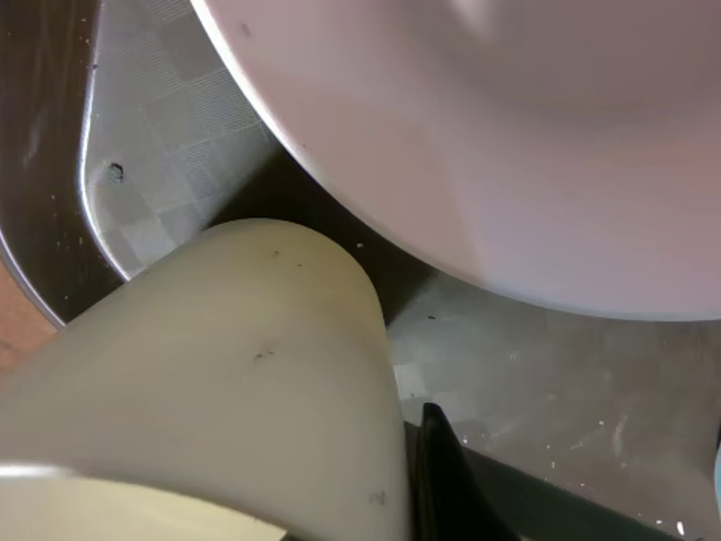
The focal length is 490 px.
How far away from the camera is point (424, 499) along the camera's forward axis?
6.0 cm

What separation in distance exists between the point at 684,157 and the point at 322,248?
2.92 inches

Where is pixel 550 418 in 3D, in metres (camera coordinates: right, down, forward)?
(0.056, 0.043, 0.139)

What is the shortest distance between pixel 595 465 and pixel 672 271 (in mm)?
103

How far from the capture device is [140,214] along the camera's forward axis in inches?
5.08

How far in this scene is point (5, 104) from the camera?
11.1cm

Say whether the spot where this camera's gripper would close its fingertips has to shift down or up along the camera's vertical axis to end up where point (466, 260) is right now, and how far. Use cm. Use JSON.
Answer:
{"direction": "up", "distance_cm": 3.6}

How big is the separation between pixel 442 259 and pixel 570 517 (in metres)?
0.136

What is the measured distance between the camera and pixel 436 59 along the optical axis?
86mm

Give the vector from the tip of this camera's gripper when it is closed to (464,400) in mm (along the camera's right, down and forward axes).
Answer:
(23, 4, 46)

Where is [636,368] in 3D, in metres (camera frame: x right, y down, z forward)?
(0.074, 0.026, 0.124)

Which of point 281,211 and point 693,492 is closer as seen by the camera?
point 281,211

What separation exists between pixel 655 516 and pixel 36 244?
200 mm

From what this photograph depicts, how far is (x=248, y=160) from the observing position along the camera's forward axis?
0.380 ft

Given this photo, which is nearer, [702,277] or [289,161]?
[702,277]

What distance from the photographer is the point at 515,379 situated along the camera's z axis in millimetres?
134

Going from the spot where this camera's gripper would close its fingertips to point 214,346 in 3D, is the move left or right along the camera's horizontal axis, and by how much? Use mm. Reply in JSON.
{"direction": "left", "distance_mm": 28}

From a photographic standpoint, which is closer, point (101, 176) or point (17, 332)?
point (101, 176)

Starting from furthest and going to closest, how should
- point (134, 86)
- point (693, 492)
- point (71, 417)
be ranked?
point (693, 492), point (134, 86), point (71, 417)

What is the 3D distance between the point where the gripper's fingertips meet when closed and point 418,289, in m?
0.043

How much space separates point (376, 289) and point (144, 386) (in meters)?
0.071

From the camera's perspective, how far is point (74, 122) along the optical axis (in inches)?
4.65

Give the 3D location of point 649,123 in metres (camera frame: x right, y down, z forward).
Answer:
(0.052, -0.026, 0.084)

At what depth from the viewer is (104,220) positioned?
13.2 centimetres

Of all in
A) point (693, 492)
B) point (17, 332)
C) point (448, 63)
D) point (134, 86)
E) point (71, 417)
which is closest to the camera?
point (71, 417)

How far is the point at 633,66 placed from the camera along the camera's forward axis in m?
0.084
